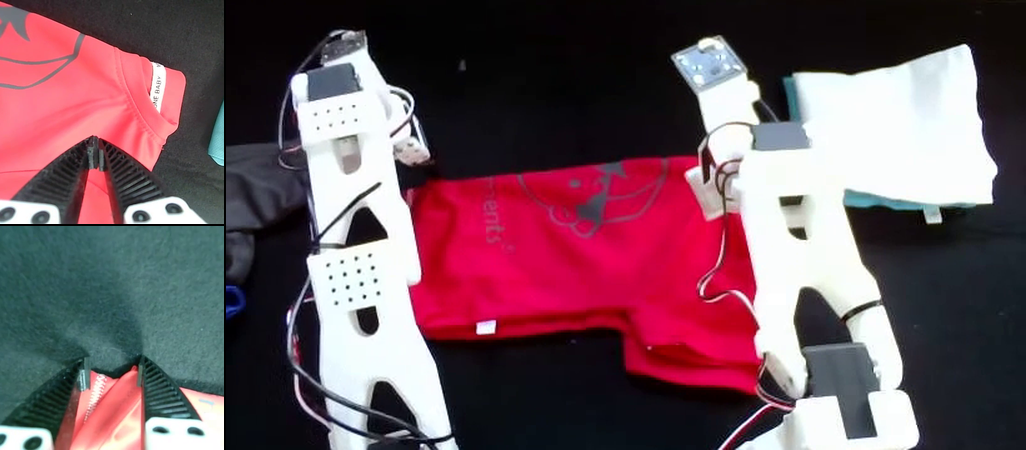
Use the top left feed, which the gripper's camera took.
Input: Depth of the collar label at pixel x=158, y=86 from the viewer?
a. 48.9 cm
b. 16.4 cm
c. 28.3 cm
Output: b
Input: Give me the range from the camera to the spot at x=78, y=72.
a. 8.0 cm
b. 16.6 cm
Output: b
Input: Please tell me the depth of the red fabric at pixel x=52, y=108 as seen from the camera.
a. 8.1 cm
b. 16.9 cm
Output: b
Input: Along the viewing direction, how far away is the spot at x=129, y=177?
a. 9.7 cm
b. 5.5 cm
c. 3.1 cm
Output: a
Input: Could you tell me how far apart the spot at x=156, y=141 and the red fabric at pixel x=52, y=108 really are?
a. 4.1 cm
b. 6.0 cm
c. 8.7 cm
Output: c
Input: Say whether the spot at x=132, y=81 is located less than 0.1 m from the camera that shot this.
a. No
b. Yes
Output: a
